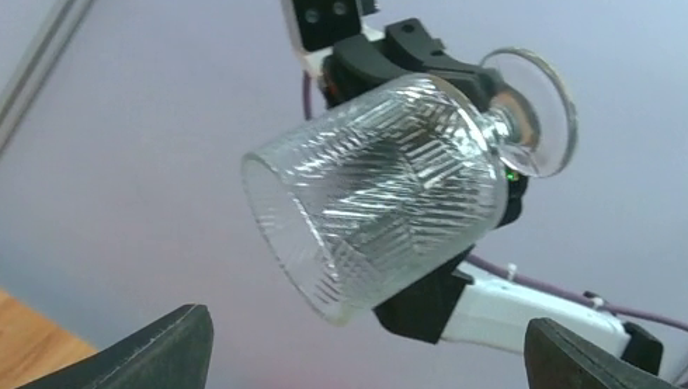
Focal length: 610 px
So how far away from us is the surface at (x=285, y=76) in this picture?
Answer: Roughly 842 millimeters from the viewpoint.
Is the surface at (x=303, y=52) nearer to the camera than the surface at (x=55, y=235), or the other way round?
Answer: That's the surface at (x=303, y=52).
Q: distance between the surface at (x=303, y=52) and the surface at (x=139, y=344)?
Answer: I get 287 millimeters.
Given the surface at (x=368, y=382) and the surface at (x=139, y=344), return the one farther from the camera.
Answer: The surface at (x=368, y=382) is the more distant one.
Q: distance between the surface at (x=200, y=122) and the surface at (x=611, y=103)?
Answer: Around 568 millimeters.
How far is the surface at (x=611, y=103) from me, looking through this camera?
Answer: Its depth is about 836 millimeters.
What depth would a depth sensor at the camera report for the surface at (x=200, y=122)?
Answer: Somewhere near 852 millimeters.
